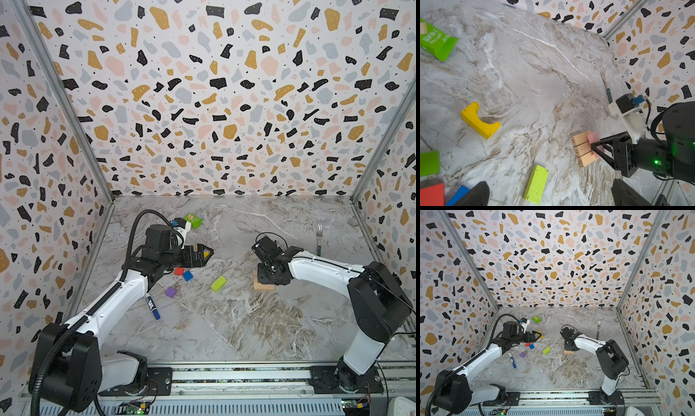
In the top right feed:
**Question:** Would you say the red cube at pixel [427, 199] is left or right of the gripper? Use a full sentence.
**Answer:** Relative to the end effector, the red cube at pixel [427, 199] falls on the left.

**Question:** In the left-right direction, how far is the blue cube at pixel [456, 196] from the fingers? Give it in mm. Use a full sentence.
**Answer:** To be in line with the blue cube at pixel [456, 196], the fingertips should slide 133 millimeters to the left.

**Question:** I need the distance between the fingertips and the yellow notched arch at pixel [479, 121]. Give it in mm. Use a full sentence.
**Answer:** The gap between the jaw tips and the yellow notched arch at pixel [479, 121] is about 172 millimeters.

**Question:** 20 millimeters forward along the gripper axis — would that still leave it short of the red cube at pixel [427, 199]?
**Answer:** Yes.

